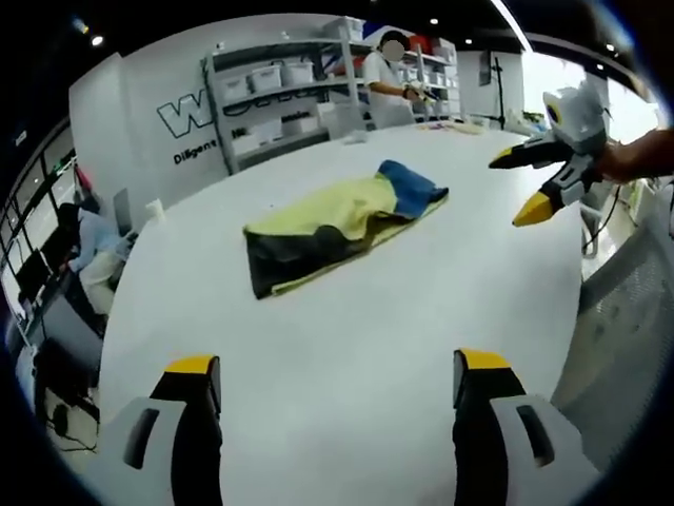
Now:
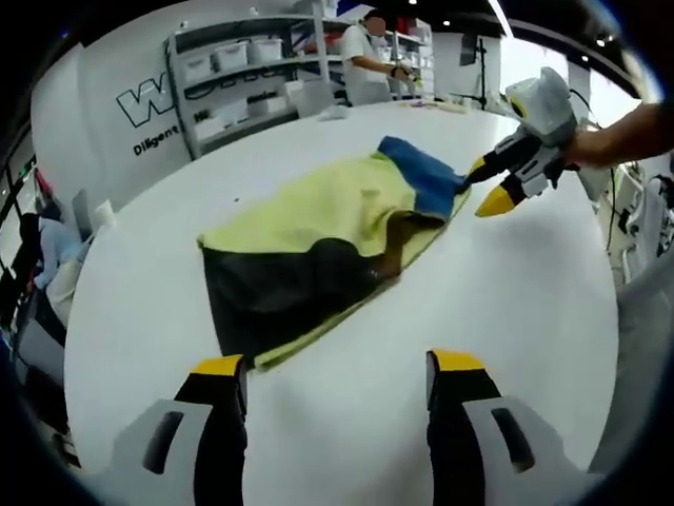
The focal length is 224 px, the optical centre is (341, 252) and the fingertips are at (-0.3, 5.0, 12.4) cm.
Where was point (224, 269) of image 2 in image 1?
[261, 244]
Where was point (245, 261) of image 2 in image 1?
[274, 240]
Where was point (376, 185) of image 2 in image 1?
[367, 196]
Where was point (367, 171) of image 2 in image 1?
[365, 186]
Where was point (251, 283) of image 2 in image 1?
[277, 250]
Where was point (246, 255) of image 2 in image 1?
[276, 236]
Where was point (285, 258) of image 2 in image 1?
[299, 238]
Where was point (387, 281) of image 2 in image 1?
[360, 253]
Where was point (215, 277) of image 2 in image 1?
[254, 250]
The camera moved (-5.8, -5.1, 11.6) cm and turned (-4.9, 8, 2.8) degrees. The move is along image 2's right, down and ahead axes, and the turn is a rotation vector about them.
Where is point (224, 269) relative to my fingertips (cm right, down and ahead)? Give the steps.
In image 1: (261, 244)
Lens distortion: too large to triangulate
Estimated depth ≈ 20.1 cm
Right of the camera ≈ -11.6 cm
Down from the camera ≈ 1.7 cm
From the fingertips = (right, down, depth) − fingertips = (-11.6, 1.7, 20.1) − (-0.3, 5.0, 12.4) = (-11.3, -3.3, 7.7) cm
Would closing now pinch that exact spot? no
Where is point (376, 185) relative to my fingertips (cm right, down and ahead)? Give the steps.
In image 1: (367, 196)
Lens distortion: small
Corrected for the turn = (367, 196) rotated by (4.9, -8, -2.8) degrees = (333, 175)
Disparity in x = 333 − 376 = -43 px
Pixels from centre = 333 − 341 = -8 px
Depth = (focal length × move right − pixels from centre × move ahead) ÷ disparity = (224 × (-5.8) − (-8) × 11.6) ÷ (-43) = (-1299.2 − (-92.8)) ÷ (-43) = -1206.4 ÷ (-43) = 28.1 cm
Right of the camera ≈ 4.6 cm
Down from the camera ≈ -8.8 cm
From the fingertips = (right, down, depth) − fingertips = (4.6, -8.8, 28.1) − (-0.3, 5.0, 12.4) = (4.9, -13.8, 15.7) cm
Would closing now pinch that exact spot? no
